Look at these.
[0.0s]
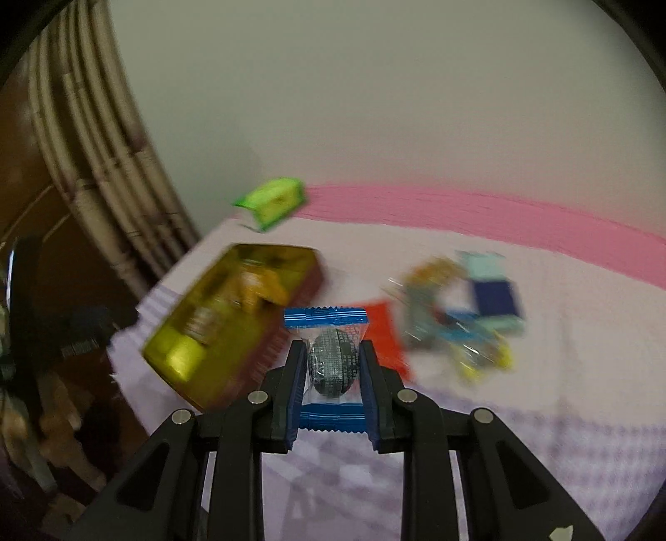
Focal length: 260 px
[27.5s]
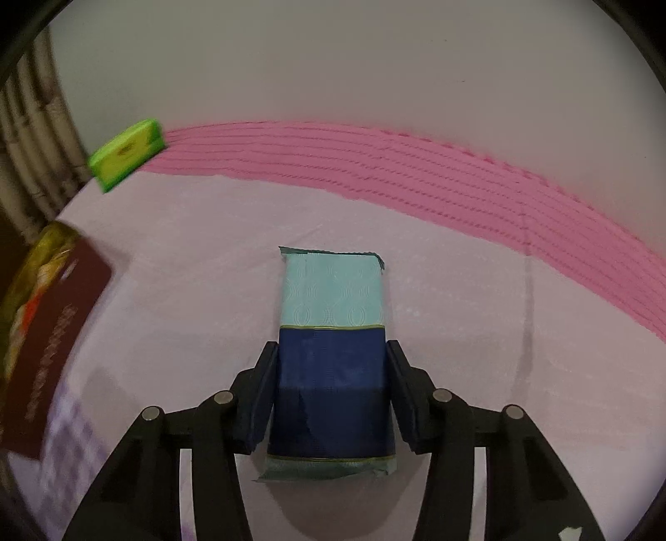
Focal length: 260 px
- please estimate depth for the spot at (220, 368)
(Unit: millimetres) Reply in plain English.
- Somewhere near 124 millimetres.
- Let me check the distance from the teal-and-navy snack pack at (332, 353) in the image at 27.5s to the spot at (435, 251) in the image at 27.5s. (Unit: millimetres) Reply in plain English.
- The distance is about 99 millimetres.
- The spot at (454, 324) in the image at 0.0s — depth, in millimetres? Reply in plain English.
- Maybe 224 millimetres.
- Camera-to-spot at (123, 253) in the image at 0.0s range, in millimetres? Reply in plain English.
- The depth is 785 millimetres.
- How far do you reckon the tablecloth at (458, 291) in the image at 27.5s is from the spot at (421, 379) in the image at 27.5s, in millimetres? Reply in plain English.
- Around 76 millimetres.
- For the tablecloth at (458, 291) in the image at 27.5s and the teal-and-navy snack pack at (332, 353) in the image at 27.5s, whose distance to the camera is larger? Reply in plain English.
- That would be the tablecloth.
